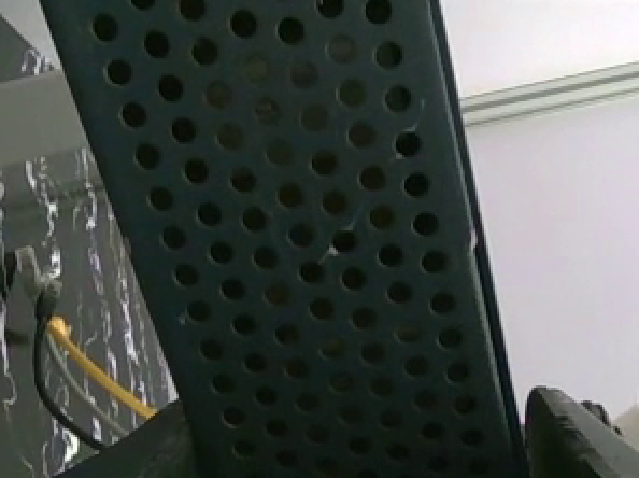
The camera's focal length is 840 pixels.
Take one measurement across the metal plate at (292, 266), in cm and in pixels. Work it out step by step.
Real size ≈ 4.1 cm
Endpoints: (154, 314), (471, 204)
Size in pixels = √((471 - 154)² + (314 - 204)²) = 336 px
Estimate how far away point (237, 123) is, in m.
0.10
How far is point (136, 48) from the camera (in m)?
0.09
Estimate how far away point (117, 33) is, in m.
0.09
